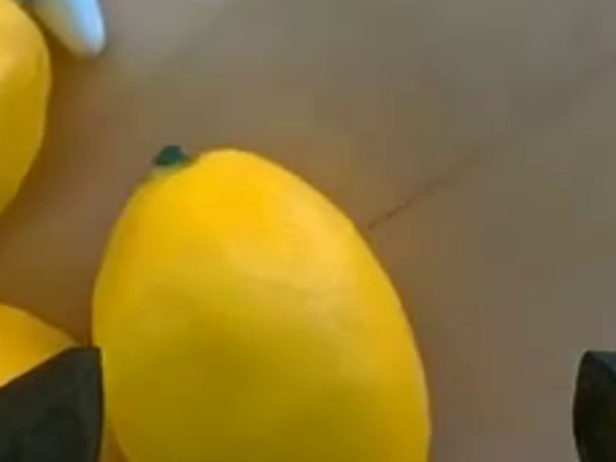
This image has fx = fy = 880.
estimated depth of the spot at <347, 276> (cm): 13
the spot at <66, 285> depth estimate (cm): 17
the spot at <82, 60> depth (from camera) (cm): 16
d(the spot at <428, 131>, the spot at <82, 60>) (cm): 6
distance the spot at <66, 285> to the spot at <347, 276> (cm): 7
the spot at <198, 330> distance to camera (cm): 12
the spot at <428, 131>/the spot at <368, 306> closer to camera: spot at <368, 306>
